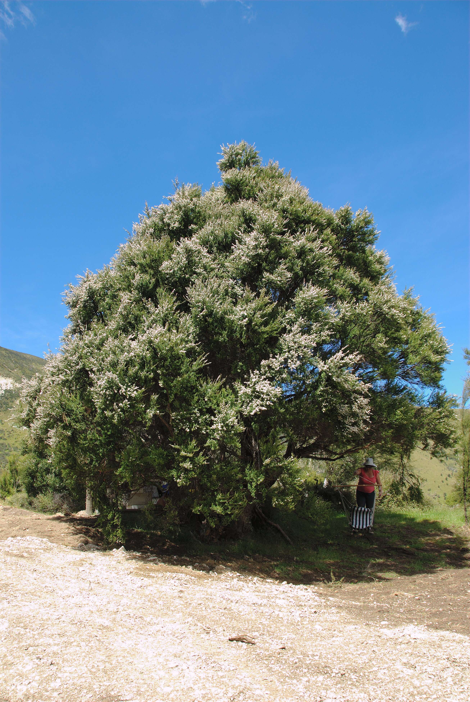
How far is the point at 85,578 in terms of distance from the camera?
6.81m

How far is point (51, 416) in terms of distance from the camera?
949 cm

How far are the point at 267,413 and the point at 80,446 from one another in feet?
15.5

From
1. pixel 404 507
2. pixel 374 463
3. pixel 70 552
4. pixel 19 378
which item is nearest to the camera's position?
pixel 70 552

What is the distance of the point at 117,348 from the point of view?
27.9ft

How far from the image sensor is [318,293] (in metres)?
9.75

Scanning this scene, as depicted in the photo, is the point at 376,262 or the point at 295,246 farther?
the point at 376,262

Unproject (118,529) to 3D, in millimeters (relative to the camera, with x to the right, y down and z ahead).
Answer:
(-2965, 4532, 9305)

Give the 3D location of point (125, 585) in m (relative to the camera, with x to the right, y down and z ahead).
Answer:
(-2.00, 4.30, 6.71)

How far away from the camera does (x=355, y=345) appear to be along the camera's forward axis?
10.6 m

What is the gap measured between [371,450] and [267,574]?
5744mm

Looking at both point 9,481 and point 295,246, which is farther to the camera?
point 9,481

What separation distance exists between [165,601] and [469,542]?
38.8ft

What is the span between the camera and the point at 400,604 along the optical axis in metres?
7.25

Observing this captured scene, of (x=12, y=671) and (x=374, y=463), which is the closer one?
(x=12, y=671)

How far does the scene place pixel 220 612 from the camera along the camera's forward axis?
5.89 metres

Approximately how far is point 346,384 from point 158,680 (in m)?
6.82

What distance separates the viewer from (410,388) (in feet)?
37.1

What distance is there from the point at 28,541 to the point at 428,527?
14520mm

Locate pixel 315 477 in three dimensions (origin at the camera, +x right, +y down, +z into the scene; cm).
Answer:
(395, 626, 1806)

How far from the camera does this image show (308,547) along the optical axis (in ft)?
39.8

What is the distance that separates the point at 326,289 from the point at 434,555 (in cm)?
893

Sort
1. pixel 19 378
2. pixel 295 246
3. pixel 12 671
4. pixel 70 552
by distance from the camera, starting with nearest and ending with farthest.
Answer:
pixel 12 671, pixel 70 552, pixel 295 246, pixel 19 378
